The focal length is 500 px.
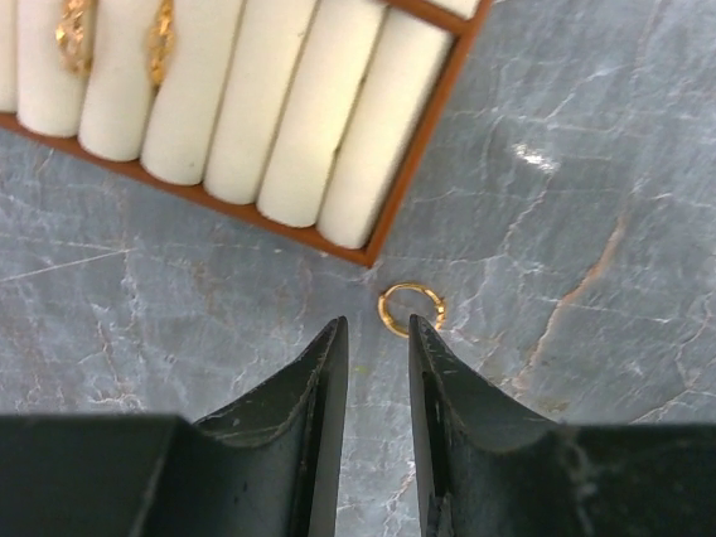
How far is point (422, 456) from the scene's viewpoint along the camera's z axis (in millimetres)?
113

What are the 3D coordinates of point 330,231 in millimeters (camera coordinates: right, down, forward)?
(-7, -10, 129)

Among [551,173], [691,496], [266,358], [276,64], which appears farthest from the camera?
[266,358]

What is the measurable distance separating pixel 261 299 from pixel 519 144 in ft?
0.312

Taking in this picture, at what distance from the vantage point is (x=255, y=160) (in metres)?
0.122

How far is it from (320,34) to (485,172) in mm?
59

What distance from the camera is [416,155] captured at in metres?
0.114

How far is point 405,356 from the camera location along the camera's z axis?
173mm

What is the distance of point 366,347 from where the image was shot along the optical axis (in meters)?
0.173

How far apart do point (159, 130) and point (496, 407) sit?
98 millimetres

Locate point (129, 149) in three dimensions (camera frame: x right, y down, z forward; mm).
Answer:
(-56, -29, 123)

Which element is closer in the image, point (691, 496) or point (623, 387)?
point (691, 496)

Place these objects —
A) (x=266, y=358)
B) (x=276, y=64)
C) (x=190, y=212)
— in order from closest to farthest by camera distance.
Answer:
1. (x=276, y=64)
2. (x=190, y=212)
3. (x=266, y=358)

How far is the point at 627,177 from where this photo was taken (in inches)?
5.22

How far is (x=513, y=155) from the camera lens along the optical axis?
0.134m

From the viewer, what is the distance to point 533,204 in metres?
0.140

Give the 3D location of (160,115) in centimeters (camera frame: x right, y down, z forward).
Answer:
(-4.6, -3.6, 11.8)

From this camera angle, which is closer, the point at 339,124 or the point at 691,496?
the point at 691,496

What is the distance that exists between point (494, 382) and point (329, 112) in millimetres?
112

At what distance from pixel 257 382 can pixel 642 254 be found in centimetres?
13.9

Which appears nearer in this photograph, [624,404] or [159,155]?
[159,155]

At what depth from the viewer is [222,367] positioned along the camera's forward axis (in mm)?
186
